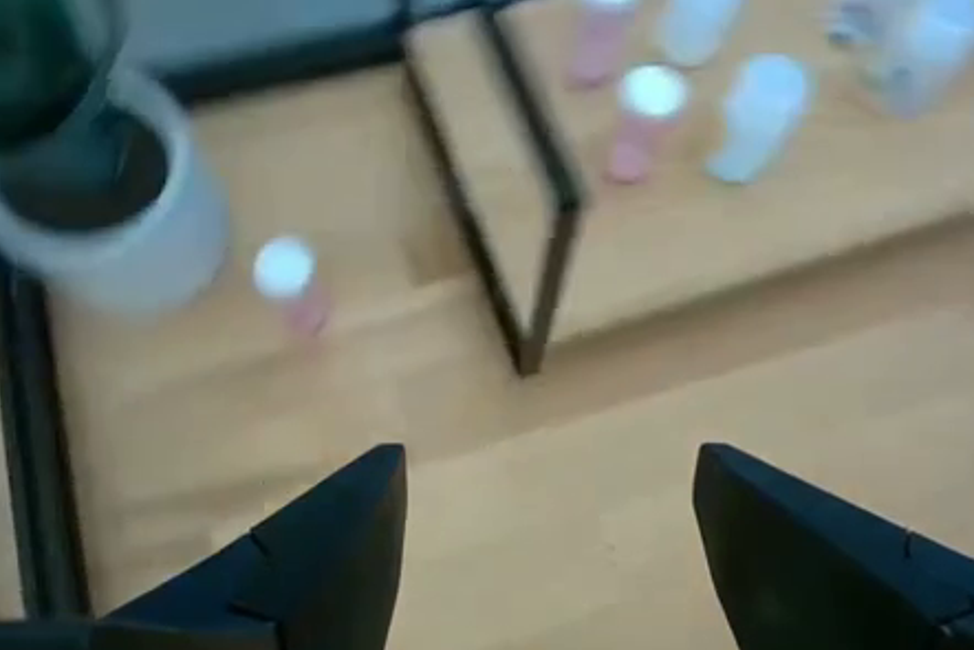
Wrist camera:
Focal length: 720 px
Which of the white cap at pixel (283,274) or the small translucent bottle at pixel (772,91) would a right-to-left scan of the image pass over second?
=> the white cap
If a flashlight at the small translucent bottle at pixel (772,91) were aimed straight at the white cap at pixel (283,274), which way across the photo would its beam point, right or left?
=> left
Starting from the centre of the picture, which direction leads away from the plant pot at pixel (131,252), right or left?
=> right
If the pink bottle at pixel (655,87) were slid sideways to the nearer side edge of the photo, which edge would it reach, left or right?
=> right
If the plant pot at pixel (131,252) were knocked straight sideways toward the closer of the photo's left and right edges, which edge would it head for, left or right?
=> left
